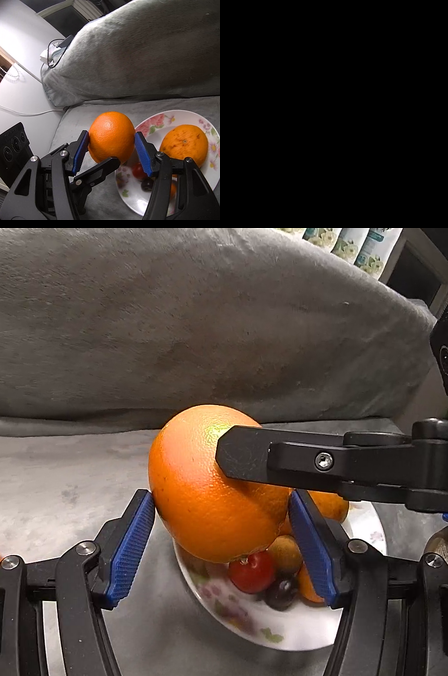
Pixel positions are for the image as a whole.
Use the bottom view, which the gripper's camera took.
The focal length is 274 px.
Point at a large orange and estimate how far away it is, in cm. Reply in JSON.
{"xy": [209, 496], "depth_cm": 10.2}
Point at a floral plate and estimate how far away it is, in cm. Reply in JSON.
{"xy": [299, 630], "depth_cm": 13.0}
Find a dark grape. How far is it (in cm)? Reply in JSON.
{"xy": [281, 590], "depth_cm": 15.2}
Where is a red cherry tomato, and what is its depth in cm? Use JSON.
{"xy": [252, 570], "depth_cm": 15.0}
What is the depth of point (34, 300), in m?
0.131
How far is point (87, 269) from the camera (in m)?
0.133
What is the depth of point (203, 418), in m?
0.120
